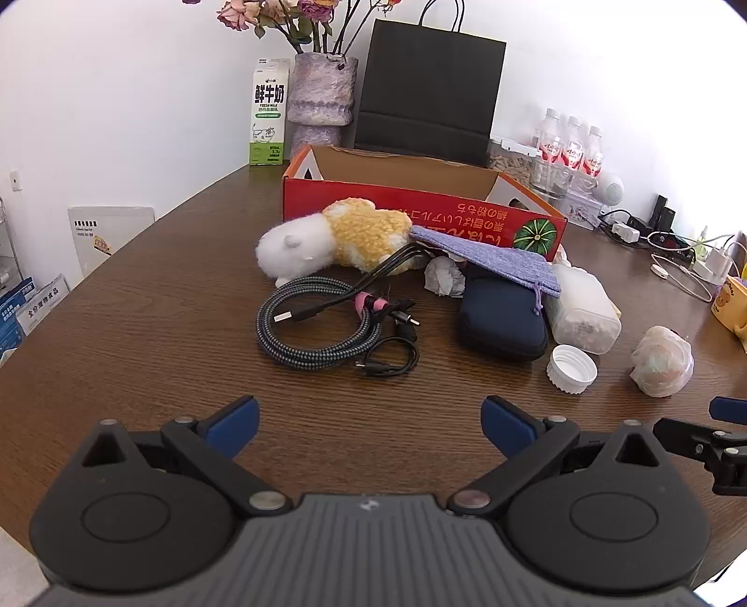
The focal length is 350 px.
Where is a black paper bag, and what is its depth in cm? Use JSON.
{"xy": [429, 88], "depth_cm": 53.8}
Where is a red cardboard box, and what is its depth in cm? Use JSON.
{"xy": [420, 210], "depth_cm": 34.2}
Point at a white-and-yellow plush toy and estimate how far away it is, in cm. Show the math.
Location: (336, 237)
Edges: (255, 250), (411, 227)
Apparent span = sqrt((411 - 255)^2 + (250 - 227)^2) = 158 px
True span: about 12.8 cm
Distance = focal length * true span / apparent span = 350 * 12.8 / 158 = 28.4 cm
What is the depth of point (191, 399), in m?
0.184
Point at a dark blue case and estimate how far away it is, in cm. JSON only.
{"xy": [503, 318], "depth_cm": 24.1}
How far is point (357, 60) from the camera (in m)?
0.539
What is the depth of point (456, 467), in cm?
17.1
